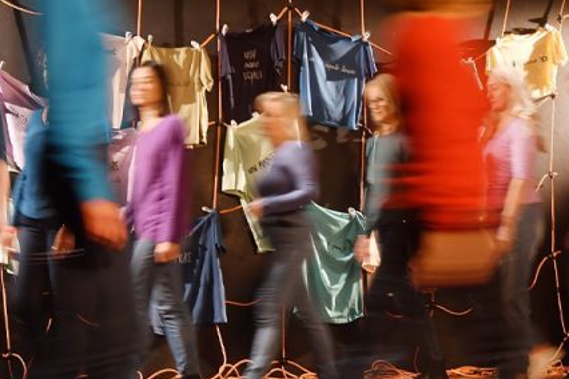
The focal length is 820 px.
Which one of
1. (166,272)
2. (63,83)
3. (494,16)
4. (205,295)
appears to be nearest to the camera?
(63,83)

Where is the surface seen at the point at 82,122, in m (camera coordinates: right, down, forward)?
(-0.41, -0.14, 1.64)

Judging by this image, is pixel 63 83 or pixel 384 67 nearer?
pixel 63 83

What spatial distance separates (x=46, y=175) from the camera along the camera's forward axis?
65.8 inches

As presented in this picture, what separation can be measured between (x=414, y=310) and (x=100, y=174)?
1019 millimetres

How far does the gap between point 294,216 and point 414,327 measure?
159 centimetres

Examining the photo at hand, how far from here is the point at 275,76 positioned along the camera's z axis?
17.5 ft

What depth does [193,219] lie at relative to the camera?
17.0ft

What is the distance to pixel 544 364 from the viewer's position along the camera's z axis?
4.75 metres

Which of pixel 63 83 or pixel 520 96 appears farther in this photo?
pixel 520 96

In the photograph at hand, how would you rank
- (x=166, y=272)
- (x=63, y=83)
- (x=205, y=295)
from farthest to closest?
(x=205, y=295) → (x=166, y=272) → (x=63, y=83)

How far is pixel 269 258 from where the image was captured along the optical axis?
5351 millimetres

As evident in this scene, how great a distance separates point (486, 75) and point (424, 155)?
411 cm

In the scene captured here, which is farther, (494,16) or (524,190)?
(494,16)

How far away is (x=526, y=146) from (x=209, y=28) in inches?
96.5

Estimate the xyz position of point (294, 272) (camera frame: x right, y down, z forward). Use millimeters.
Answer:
(46, 383, 3764)

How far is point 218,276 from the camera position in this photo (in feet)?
16.4

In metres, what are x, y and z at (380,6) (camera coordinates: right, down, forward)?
(0.68, -1.30, 5.78)

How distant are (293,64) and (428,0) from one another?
356 centimetres

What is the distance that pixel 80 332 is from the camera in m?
1.72

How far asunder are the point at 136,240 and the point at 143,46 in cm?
217

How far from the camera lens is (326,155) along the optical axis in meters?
5.56

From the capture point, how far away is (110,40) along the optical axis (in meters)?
5.02
